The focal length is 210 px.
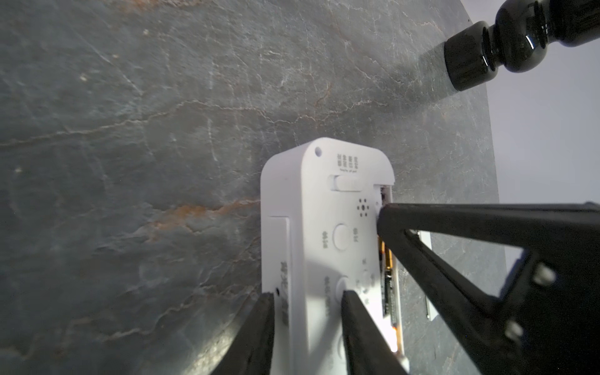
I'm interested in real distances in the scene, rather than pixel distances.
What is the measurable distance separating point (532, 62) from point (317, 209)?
1.403ft

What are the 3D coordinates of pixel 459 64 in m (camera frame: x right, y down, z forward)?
(0.261, -0.188, 0.350)

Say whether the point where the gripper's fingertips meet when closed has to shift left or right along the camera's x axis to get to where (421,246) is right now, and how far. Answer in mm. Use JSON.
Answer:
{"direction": "right", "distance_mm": 53}

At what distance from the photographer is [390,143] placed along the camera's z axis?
0.22 meters

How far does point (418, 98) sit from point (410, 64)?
0.04 m

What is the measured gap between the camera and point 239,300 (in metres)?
0.12

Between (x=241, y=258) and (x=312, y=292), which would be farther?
(x=241, y=258)

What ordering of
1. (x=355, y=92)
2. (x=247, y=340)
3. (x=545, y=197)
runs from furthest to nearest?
(x=545, y=197) → (x=355, y=92) → (x=247, y=340)

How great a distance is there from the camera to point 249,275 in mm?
119

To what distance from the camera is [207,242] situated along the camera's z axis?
10.8 cm

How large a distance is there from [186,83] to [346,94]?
13.0cm

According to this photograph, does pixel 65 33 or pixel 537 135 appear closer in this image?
pixel 65 33

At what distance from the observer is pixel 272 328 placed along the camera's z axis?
0.09 m

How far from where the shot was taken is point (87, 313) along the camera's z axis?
0.08 m

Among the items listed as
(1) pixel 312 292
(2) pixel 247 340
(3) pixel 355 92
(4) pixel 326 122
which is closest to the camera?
(2) pixel 247 340

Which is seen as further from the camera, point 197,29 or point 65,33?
point 197,29

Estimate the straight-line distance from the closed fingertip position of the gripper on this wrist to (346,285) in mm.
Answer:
21

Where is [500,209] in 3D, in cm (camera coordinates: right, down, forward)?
(7.0, 0.8, 7.4)

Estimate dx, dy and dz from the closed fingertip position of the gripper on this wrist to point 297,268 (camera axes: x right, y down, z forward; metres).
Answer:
(-0.002, -0.018, -0.007)

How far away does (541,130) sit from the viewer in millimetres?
477

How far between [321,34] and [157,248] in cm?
18.5

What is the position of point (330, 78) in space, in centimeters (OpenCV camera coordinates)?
(2.4, -8.4, 17.7)

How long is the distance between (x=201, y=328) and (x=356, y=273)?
3.13 inches

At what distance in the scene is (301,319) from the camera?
8.5 cm

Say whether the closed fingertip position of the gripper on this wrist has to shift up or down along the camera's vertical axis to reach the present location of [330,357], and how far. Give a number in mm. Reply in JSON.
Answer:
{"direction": "down", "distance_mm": 17}

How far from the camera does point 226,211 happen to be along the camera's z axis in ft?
0.38

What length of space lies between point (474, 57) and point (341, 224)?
40.3cm
